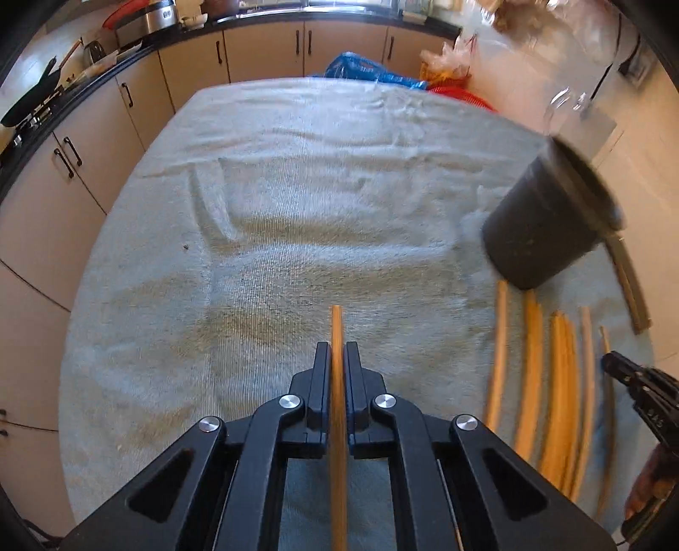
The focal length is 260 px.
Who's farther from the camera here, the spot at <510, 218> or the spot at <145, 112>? the spot at <145, 112>
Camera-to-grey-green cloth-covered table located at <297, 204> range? ~18.7 cm
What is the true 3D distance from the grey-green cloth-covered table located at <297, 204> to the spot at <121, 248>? ~15.3 cm
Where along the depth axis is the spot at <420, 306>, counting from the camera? ~15.9 cm
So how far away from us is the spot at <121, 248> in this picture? ~15.7 cm
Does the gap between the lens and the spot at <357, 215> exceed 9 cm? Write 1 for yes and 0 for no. 1
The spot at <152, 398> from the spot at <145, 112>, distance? ~130.4 cm
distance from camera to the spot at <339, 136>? ~23.5 cm
